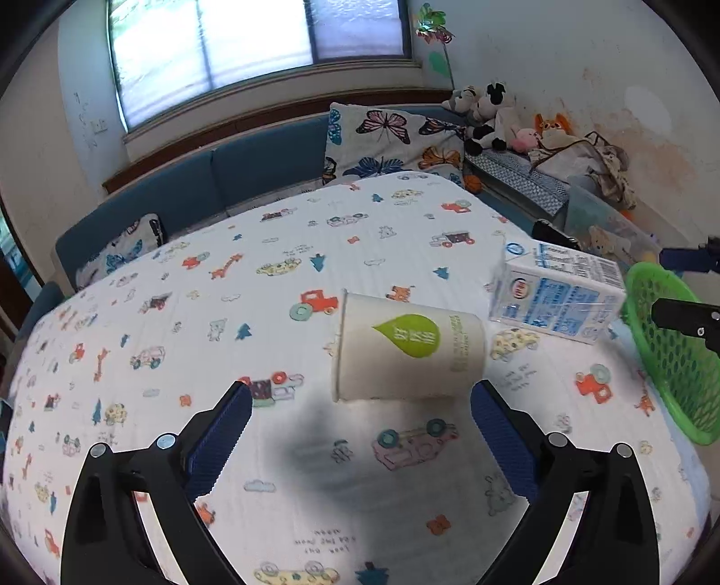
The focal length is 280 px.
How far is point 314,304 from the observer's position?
0.814 feet

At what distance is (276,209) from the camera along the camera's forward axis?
402 millimetres

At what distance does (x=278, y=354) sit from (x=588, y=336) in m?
0.260

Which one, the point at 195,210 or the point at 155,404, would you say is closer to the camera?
the point at 155,404

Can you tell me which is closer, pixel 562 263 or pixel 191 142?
pixel 562 263

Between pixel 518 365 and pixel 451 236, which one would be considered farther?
pixel 451 236

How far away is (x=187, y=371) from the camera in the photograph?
20.7 centimetres

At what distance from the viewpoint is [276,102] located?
1311mm

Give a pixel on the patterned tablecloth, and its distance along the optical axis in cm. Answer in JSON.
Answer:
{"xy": [314, 251], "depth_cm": 30.7}

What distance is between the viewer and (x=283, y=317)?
0.241 metres

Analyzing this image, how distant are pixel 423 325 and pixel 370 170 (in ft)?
3.153

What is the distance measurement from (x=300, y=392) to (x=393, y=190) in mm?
342

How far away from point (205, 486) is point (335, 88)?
193.1cm

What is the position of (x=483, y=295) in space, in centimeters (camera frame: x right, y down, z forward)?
(11.2, -1.0, 23.4)

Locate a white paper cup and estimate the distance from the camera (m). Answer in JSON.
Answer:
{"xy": [407, 353], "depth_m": 0.135}

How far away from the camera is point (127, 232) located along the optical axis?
856 mm

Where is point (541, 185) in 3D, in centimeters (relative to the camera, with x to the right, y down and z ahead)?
(64.3, -42.7, 75.4)

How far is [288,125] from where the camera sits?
2.990 feet

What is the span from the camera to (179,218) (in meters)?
0.961
